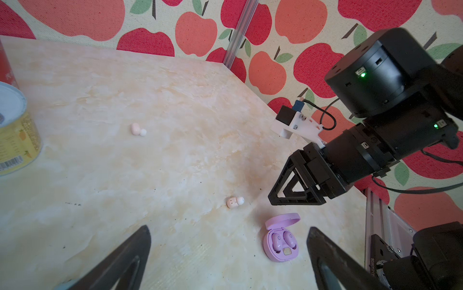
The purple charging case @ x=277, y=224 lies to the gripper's right.
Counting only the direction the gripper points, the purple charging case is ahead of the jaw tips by 10.6 cm.
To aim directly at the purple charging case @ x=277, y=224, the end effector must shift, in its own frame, down.
